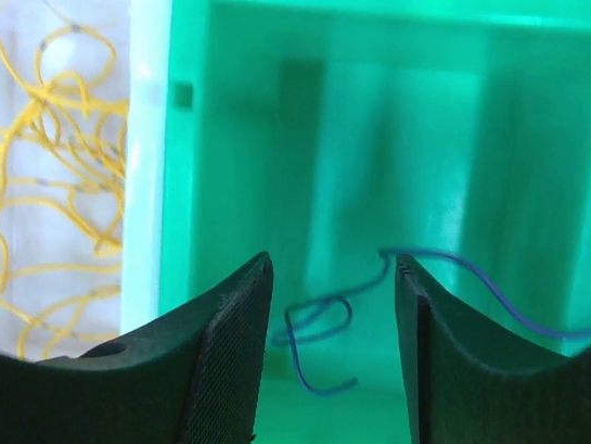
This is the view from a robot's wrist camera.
With the surface at 7,3 as zero, what's the depth of the green bin near 408,78? Measure in metres. Digits only.

0.039

Give me the range from the camera to the surface at 387,111. Measure in metres. Digits only.

0.188

Looking at this photo, what's the depth of the white bin near 148,78? Measure in metres. Digits only.

0.127

The surface at 312,106 closer than 0.13 m to the lens?

no

Need depth of the surface at 554,210 from the camera. Measure in metres. Digits only.

0.129

Between the surface at 39,74 and the white bin near 148,78, what's the distance? Measure in metres. Digits only.

0.111

